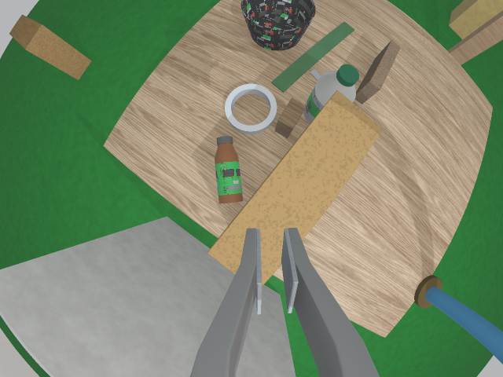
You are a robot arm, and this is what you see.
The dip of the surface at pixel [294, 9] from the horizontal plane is 81 deg.
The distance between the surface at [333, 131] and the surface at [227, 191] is 8.4 in.
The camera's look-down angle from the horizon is 88 deg.
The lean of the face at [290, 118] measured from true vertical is 90 deg.
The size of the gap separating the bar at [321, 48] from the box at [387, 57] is 3.4 in.
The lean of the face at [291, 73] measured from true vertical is 90 deg.
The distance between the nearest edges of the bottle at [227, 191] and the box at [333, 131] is 0.3 in.
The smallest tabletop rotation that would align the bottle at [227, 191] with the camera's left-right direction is 84 deg.
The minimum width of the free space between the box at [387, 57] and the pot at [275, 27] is 6.1 in.
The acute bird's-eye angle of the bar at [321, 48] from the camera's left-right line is 46 deg.
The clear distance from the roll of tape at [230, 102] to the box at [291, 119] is 0.5 in.
